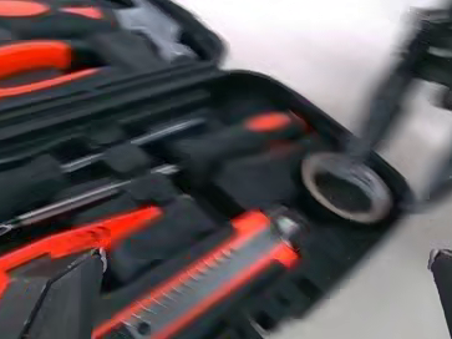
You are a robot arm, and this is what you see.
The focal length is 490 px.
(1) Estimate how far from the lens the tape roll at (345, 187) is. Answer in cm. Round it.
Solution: 24
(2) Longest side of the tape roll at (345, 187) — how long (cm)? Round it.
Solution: 5
